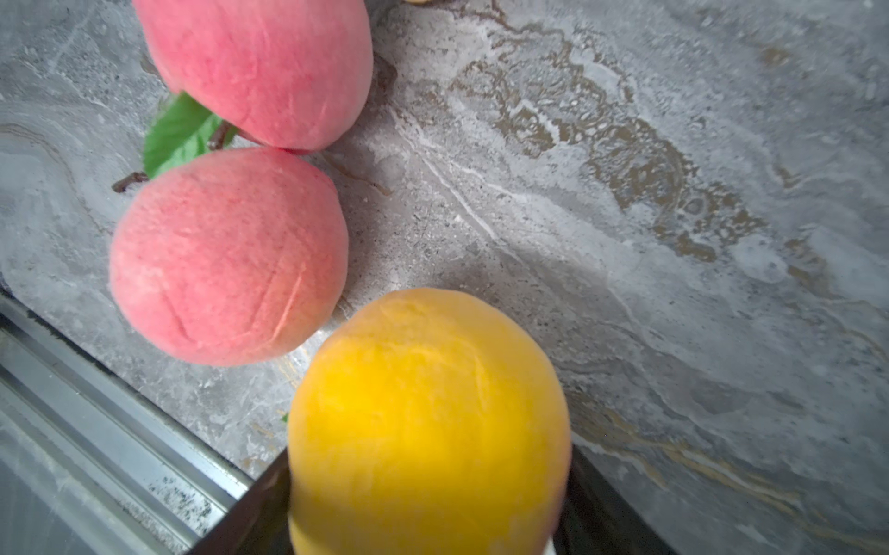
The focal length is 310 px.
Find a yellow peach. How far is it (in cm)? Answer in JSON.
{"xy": [428, 418], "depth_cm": 6.6}
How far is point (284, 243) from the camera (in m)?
0.095
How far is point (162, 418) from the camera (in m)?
0.177
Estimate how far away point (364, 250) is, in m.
0.146
